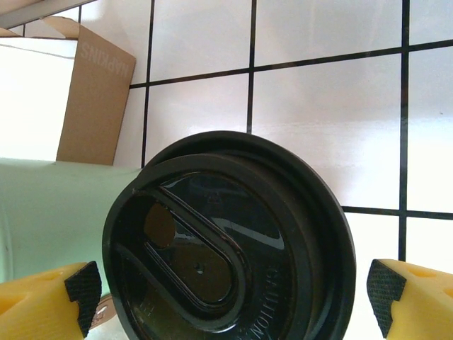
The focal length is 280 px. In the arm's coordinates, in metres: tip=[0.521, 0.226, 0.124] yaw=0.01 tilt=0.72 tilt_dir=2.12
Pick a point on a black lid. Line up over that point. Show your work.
Black lid: at (226, 241)
Spot straight below the gripper: (232, 276)
Offset right in the image ≈ 0.004 m
Offset up in the image ≈ 0.013 m
Image right, in the arm's axes = (cos(yaw), sin(yaw)) = (cos(0.01), sin(0.01)) = (1.000, 0.010)
Image up, in the arm's axes = (-sin(yaw), cos(yaw)) = (-0.010, 1.000)
Move = offset right × image right + offset up × image up = 0.004 × (1.000, 0.010) + 0.013 × (-0.010, 1.000) = (0.004, 0.013) m
New position = tip + move = (0.521, 0.226) + (0.004, 0.013) = (0.525, 0.239) m
Distance to move = √(0.004² + 0.013²) = 0.014 m
Lined up already (within 0.02 m)? 0.014 < 0.02, so yes
